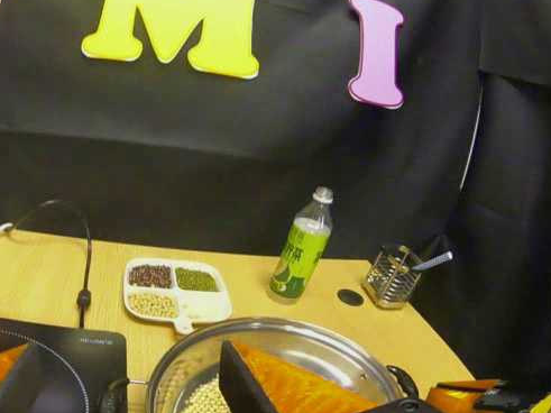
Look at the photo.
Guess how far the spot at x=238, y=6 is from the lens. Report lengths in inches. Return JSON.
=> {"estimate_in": 23.7}
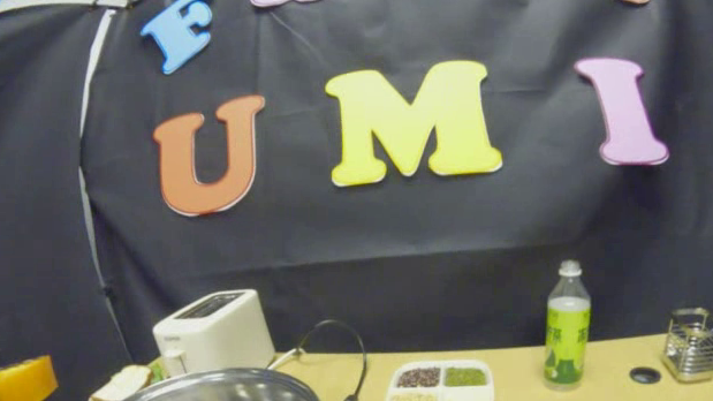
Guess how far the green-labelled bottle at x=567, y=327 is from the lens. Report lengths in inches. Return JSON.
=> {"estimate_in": 16.4}
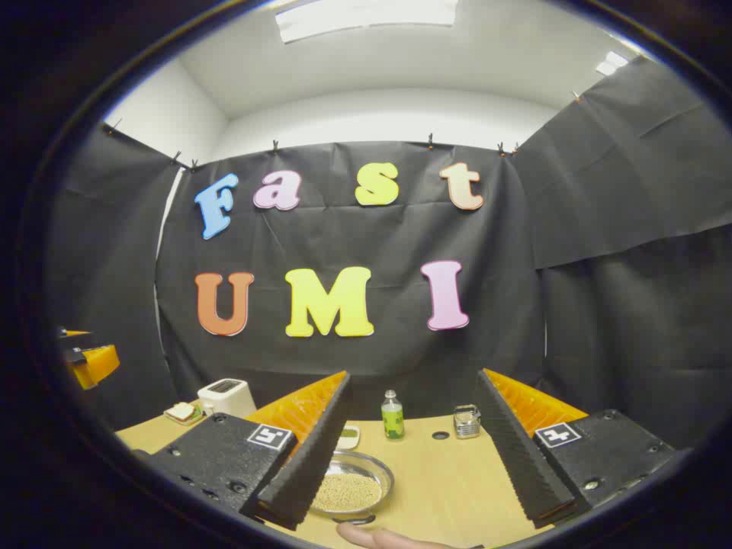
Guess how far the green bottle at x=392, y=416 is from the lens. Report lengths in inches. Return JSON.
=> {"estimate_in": 23.0}
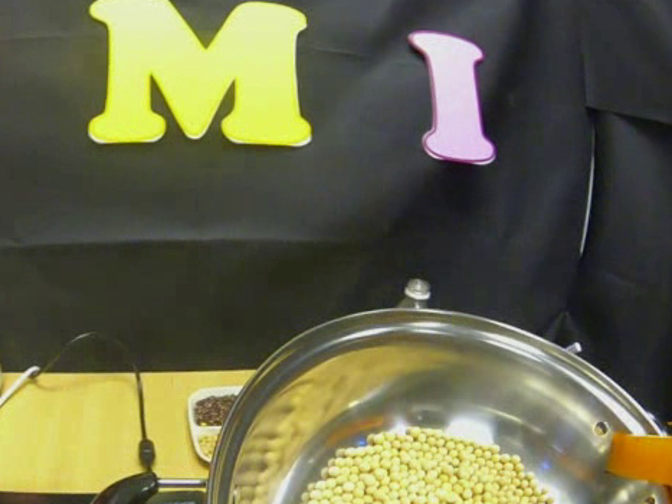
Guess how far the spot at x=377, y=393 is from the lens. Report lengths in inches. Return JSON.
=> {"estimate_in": 9.3}
